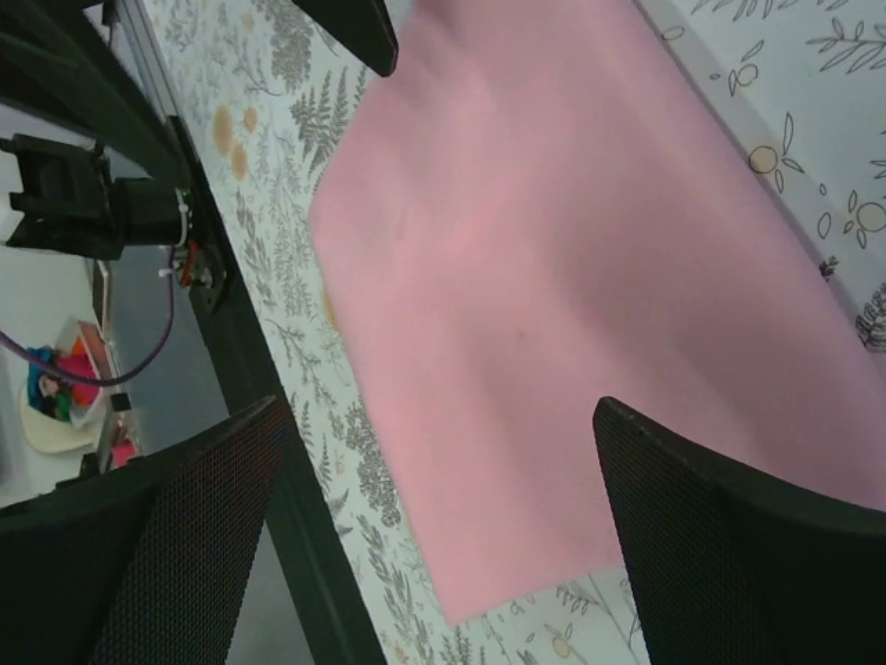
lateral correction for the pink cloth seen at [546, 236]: 4.0 centimetres right
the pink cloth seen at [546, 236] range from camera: 20.4 centimetres
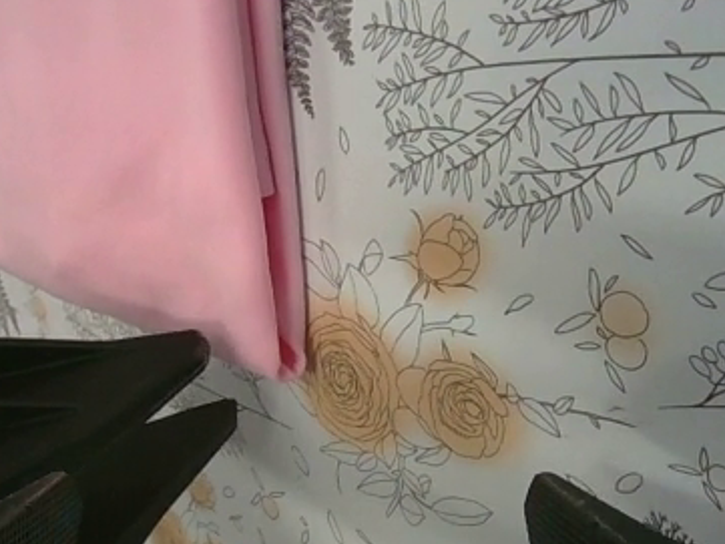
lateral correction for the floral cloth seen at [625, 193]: 6.0 centimetres right
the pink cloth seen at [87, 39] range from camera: 23.1 centimetres
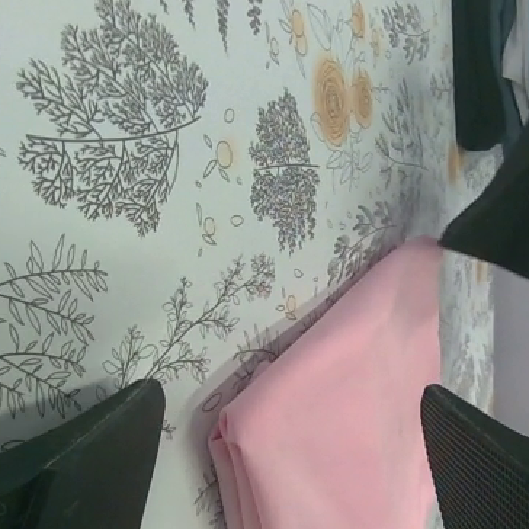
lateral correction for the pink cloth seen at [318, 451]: 1.2 centimetres right
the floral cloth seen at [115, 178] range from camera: 14.7 centimetres
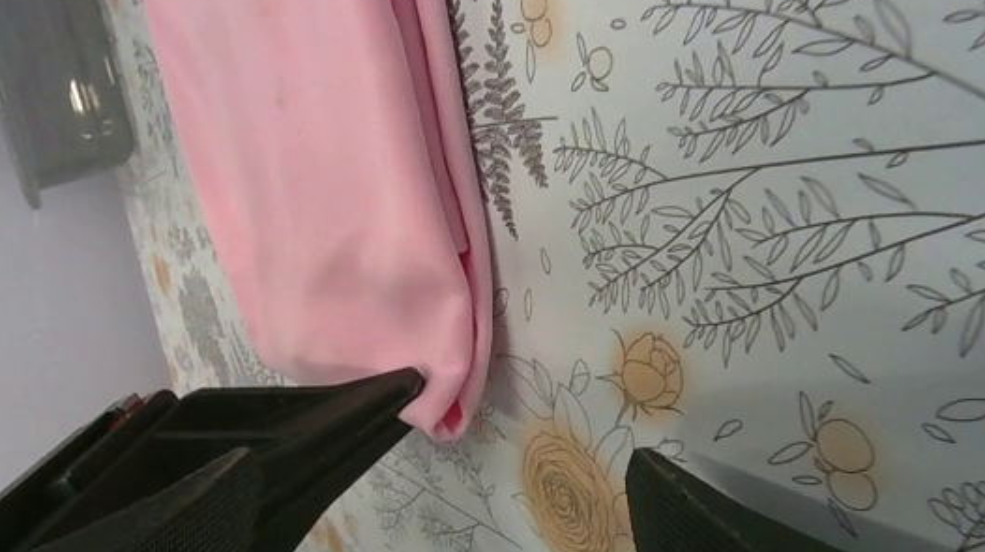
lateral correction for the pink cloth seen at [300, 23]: 4.2 centimetres left
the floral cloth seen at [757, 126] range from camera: 12.0 centimetres
